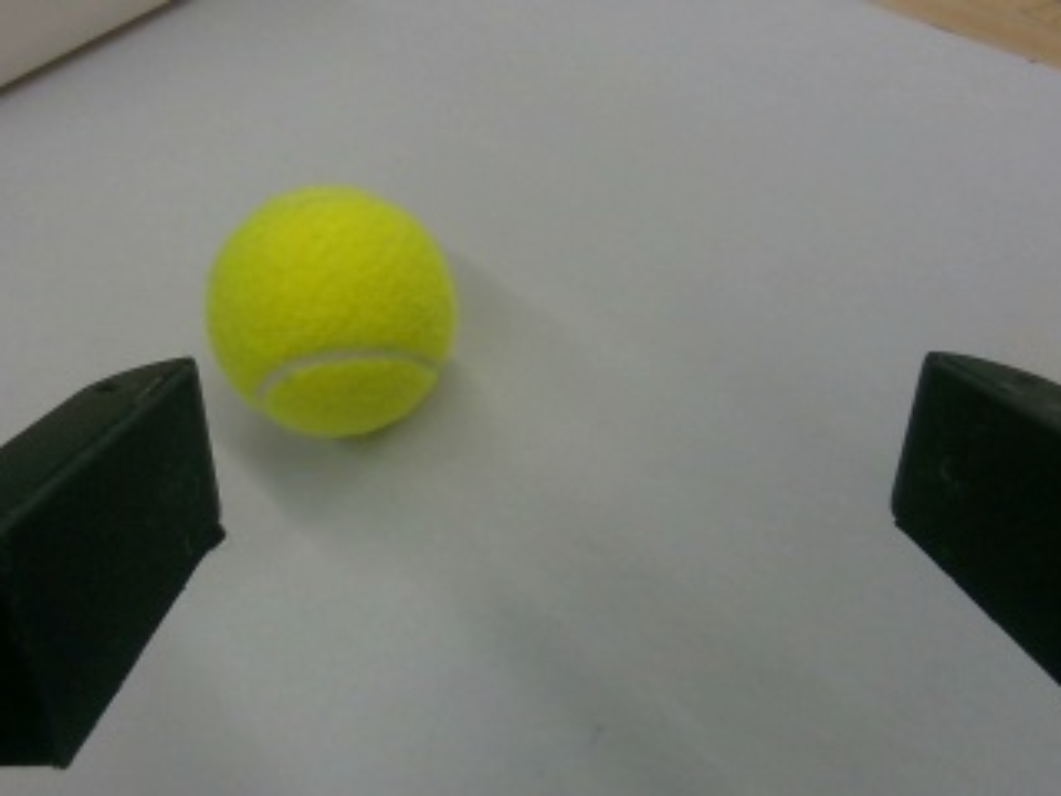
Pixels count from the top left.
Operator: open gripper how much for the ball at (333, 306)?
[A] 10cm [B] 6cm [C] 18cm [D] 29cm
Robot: B
